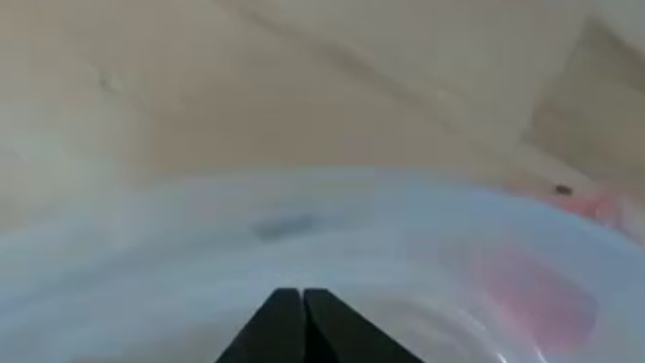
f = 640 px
Q1. What's the camera's distance to the spot at column 170, row 93?
(a) 13.4 cm
(b) 6.6 cm
A1. a

Q2. What is the Euclidean distance between the spot at column 478, row 318 and the spot at column 99, row 99?
(a) 4.2 cm
(b) 9.2 cm
A2. b

Q3. I want to know how far the spot at column 600, row 75 is from the camera.
(a) 22.5 cm
(b) 9.1 cm
(c) 14.3 cm
A3. c

Q4. Estimate the true distance between the spot at column 170, row 93 and the spot at column 271, row 2.
(a) 2.9 cm
(b) 6.4 cm
(c) 13.9 cm
A4. a

Q5. Depth estimate for the spot at column 271, row 2, please.
(a) 27.2 cm
(b) 53.1 cm
(c) 13.9 cm
A5. c

Q6. Find the distance between the spot at column 600, row 75 and the spot at column 182, row 133.
(a) 8.9 cm
(b) 5.5 cm
(c) 14.4 cm
A6. a

Q7. Find out if the spot at column 99, row 99 is farther than 30 cm from the camera
(a) No
(b) Yes
A7. a

